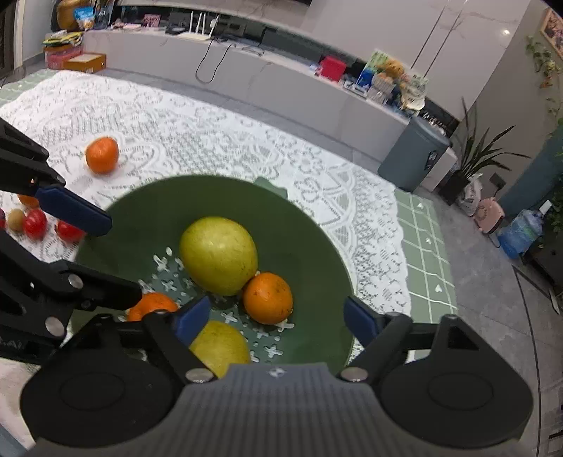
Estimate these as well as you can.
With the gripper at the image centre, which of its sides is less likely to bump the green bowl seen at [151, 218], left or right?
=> right
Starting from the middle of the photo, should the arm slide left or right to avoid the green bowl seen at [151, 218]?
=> right
